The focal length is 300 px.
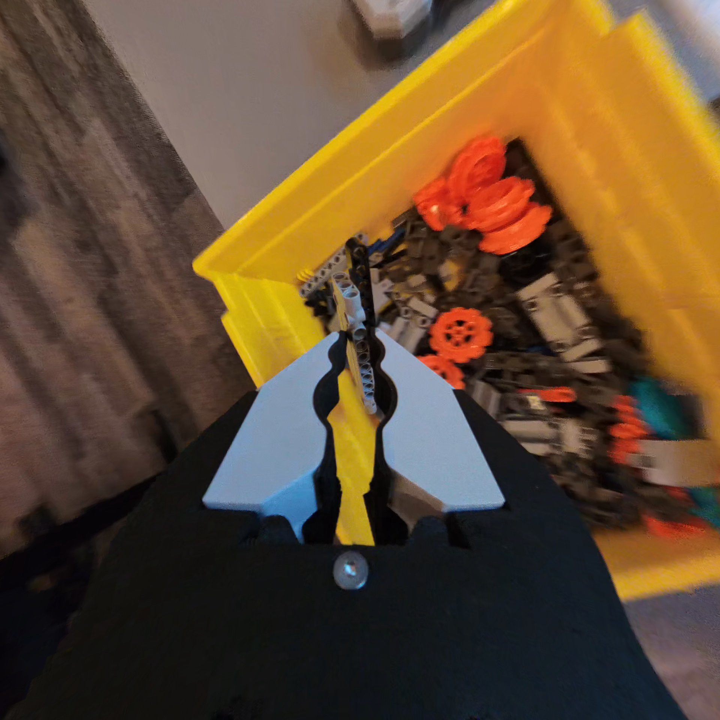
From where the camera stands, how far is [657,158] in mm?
122

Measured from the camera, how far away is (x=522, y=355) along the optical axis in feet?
0.67

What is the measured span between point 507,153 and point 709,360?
6.28 inches

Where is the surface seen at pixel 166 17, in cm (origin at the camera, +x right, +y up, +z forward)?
(-16.9, 29.9, 26.4)

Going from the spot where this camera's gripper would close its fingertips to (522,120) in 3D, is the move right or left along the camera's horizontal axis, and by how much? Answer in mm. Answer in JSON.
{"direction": "right", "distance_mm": 97}

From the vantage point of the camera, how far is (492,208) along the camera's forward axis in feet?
0.59

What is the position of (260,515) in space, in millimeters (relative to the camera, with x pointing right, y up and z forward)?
(-21, -32, 63)

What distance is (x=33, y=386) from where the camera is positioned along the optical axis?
148.5 cm

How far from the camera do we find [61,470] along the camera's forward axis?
5.001ft

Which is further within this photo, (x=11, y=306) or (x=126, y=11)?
(x=11, y=306)

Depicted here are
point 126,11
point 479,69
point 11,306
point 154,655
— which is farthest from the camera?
point 11,306

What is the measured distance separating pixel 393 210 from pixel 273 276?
9.8 centimetres

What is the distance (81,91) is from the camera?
1158mm

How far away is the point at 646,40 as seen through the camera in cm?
10.6

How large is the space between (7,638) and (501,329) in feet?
5.07

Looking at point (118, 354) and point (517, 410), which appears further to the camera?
point (118, 354)

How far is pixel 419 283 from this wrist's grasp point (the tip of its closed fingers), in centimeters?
9.5

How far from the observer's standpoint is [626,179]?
0.14 m

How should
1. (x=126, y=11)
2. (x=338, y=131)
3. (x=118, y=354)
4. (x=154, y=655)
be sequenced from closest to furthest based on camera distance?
1. (x=154, y=655)
2. (x=338, y=131)
3. (x=126, y=11)
4. (x=118, y=354)

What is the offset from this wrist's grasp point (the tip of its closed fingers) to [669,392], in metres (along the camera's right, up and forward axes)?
(0.172, -0.032, 0.014)

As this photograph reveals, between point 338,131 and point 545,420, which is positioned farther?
point 338,131

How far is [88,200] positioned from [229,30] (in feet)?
4.72

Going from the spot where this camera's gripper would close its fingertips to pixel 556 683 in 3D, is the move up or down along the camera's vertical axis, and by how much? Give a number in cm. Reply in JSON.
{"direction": "down", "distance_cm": 5.6}

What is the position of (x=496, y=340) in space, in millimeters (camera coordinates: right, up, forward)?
(96, 14, 213)

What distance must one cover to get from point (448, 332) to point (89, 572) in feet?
6.45

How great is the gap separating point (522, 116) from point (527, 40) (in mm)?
47

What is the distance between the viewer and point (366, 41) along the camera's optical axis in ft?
0.73
